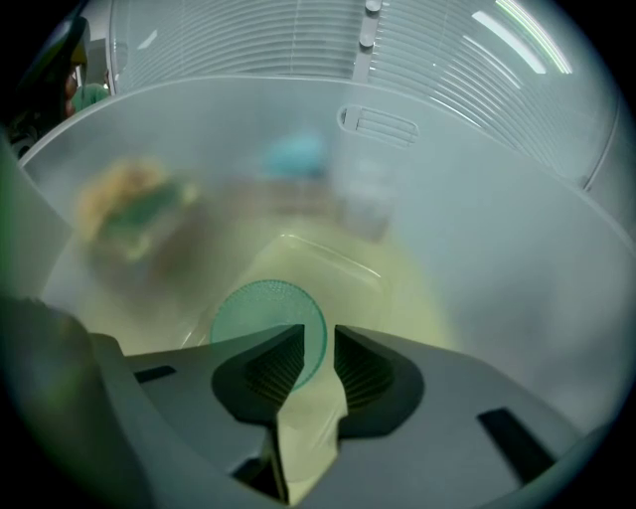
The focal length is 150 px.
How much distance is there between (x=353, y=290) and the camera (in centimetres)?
27.0

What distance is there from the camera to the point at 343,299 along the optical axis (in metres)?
0.263

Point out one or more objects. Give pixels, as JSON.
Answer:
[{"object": "cup", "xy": [256, 317]}]
